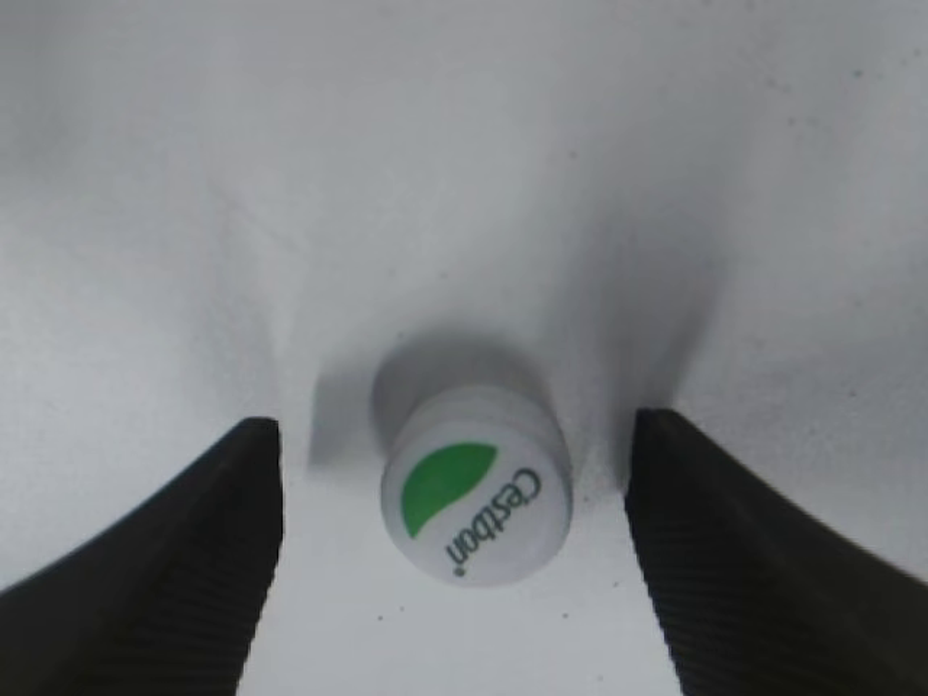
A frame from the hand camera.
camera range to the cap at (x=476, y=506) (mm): 107
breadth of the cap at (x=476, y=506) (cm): 3
